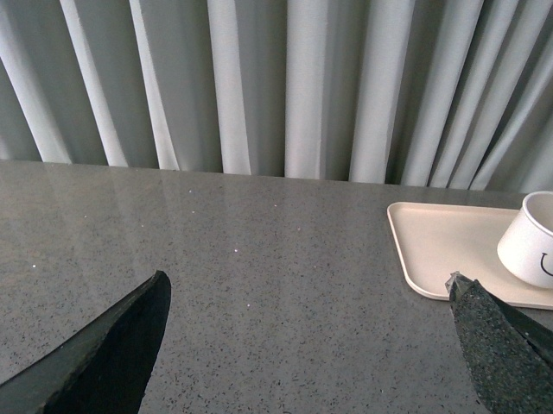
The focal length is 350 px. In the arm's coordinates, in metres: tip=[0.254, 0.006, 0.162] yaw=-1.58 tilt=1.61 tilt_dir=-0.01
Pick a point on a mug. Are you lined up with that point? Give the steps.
Mug: at (524, 247)
Going straight down, the gripper lands: below the image
Gap right in the image ≈ 0.282 m
Gap up in the image ≈ 0.250 m
Image right, in the arm's axes = (cos(yaw), sin(yaw)) = (cos(-1.58), sin(-1.58)) = (-0.009, -1.000)
Image up, in the arm's axes = (-sin(yaw), cos(yaw)) = (1.000, -0.009)
Move = gap right × image right + gap up × image up = 0.282 × (-0.009, -1.000) + 0.250 × (1.000, -0.009) = (0.247, -0.284) m
Target = tip + move = (0.254, 0.006) + (0.247, -0.284) = (0.501, -0.278) m
Distance to move = √(0.247² + (-0.284)²) = 0.376 m
Lined up (within 0.02 m)? 0.376 ≥ 0.02, so no
